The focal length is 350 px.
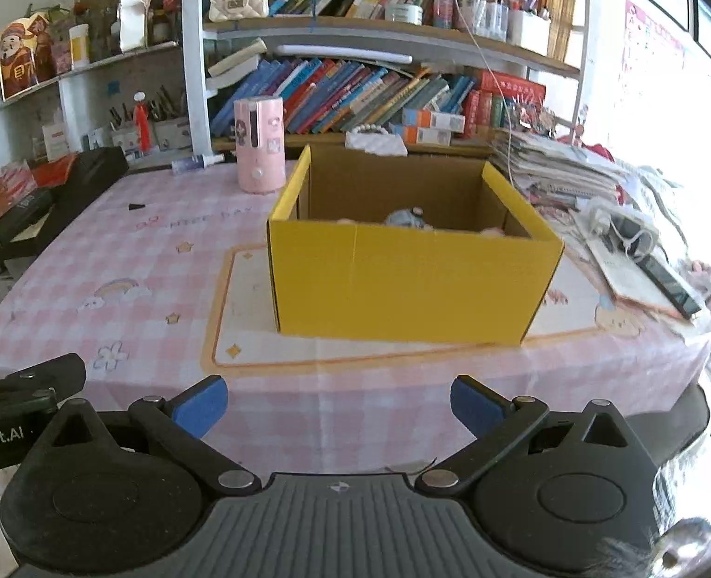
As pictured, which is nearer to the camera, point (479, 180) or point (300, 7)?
point (479, 180)

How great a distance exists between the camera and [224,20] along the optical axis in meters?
0.534

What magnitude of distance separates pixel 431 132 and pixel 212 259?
0.618 metres

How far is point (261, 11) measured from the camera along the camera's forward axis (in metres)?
0.535

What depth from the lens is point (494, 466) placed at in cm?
6.0

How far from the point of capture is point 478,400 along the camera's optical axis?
10.3 cm

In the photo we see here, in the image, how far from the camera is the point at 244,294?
1.210 ft

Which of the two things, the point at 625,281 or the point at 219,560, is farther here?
the point at 625,281

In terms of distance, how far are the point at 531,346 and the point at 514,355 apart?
0.095ft

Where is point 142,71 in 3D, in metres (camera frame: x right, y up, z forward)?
(-0.649, 0.687, 0.770)

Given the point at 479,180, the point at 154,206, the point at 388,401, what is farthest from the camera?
the point at 154,206

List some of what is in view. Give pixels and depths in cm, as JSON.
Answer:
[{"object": "box", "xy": [409, 274], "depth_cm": 27.6}]

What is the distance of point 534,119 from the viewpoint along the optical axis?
30.38 inches

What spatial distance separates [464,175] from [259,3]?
567 mm

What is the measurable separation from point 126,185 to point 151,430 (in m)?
0.790

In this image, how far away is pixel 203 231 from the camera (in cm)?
47.3

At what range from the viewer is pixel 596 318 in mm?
376

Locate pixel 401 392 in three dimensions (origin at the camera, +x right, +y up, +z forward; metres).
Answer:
(0.041, -0.090, 0.292)
